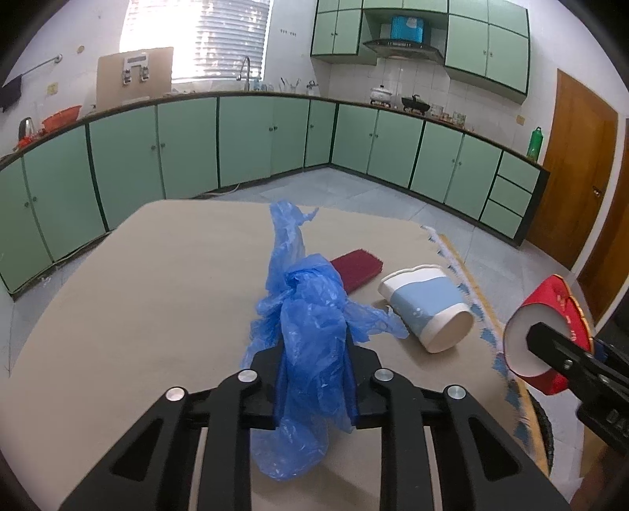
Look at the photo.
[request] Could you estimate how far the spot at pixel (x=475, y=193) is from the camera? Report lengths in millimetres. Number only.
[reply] 1633
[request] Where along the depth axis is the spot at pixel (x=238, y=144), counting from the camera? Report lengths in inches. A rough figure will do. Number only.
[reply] 60
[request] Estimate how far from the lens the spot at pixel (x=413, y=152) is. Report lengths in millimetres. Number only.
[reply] 1837
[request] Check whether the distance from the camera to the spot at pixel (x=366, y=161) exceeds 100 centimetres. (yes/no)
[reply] yes
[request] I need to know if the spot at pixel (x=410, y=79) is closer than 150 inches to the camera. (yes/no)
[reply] yes
